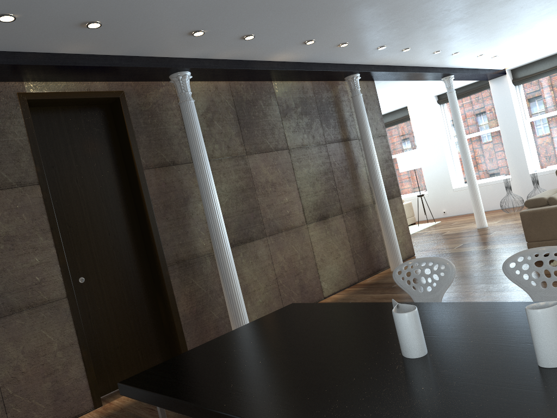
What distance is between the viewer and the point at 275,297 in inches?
225

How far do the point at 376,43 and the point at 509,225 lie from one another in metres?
4.57

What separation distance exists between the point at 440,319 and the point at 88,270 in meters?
3.51

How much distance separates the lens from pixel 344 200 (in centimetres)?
684

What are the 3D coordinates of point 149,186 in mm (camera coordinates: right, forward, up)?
(-1291, 4842, 221)

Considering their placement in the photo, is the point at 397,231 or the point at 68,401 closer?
the point at 68,401

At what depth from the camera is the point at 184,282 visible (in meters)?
4.94

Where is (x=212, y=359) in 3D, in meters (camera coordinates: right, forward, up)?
(-0.31, 2.28, -0.71)

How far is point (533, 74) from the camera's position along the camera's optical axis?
10294mm

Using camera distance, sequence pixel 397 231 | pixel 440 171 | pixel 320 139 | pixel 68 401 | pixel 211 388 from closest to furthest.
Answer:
pixel 211 388
pixel 68 401
pixel 320 139
pixel 397 231
pixel 440 171

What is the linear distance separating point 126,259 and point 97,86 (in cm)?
171

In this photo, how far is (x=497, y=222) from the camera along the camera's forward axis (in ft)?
30.4

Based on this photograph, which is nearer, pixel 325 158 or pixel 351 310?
pixel 351 310

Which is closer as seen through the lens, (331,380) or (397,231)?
(331,380)

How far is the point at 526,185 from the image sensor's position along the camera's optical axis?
1058 centimetres

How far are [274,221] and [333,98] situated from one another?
7.38 feet

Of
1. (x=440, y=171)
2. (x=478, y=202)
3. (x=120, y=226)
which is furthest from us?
(x=440, y=171)

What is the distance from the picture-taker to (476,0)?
5226 millimetres

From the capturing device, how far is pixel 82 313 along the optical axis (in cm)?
445

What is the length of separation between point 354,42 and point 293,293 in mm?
3096

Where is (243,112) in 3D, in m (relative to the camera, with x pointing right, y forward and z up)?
(-0.42, 5.82, 1.16)

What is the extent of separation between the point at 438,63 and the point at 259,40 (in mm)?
4434

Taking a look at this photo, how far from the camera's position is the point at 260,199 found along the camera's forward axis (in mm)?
5792
